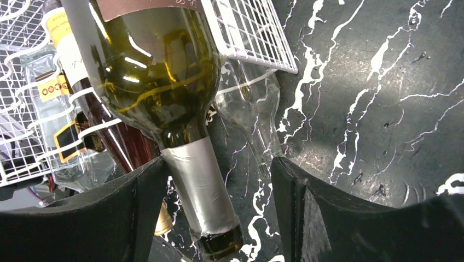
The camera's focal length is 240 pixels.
Which way should the end effector shift to line up with the gold-capped dark bottle located at (144, 38), left or right? Answer in a sentence.
I'd say left.
Ignoring left-right and up-down, how far ahead of the fingers along the gripper's axis is the wine rack located at (236, 33), in inches? Tell me briefly.
1.6 inches.
Moving forward 0.42 inches along where it's aimed, does the hand stay short of the gold-capped dark bottle located at (144, 38)? Answer yes or no.
Yes.
I need to center on the wine rack located at (236, 33). Shift left or right? Answer in a sentence.
I'd say right.
